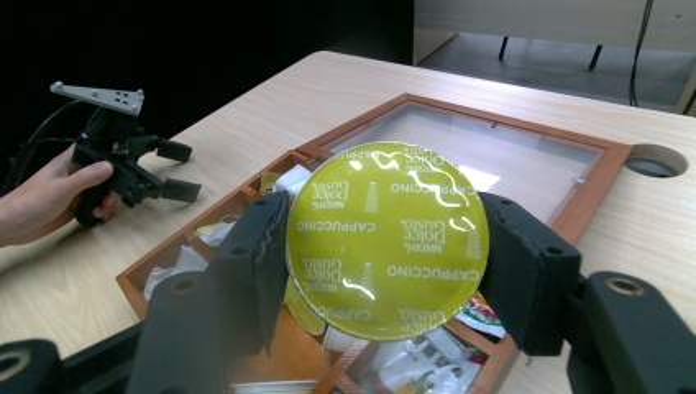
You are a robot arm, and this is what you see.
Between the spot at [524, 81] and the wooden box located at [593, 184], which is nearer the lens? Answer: The wooden box located at [593, 184] is closer.
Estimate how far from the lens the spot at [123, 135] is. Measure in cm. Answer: Maybe 38.5 centimetres.
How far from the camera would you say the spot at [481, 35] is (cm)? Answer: Roughly 221.1 centimetres from the viewpoint.
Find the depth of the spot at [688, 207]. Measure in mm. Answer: The spot at [688, 207] sits about 287 millimetres away.
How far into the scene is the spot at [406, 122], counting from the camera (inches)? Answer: About 17.1 inches.
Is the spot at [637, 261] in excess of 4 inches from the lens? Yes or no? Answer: Yes.
